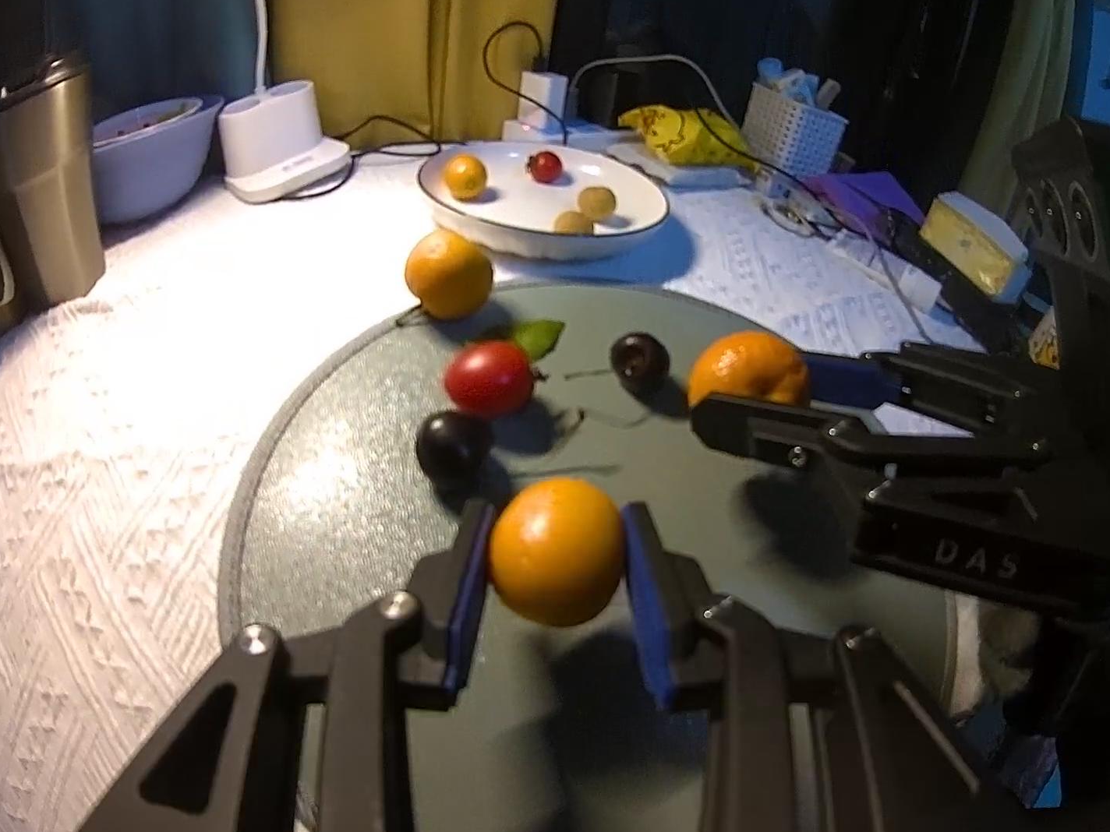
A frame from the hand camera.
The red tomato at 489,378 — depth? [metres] I'd say 0.18 m.
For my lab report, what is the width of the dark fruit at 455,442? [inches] Around 1 in across.
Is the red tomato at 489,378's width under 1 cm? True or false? false
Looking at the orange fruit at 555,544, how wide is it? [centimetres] About 3 cm across.
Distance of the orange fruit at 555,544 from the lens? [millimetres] Approximately 100 mm.
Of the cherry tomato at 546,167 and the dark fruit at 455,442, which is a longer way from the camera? The cherry tomato, it's more distant.
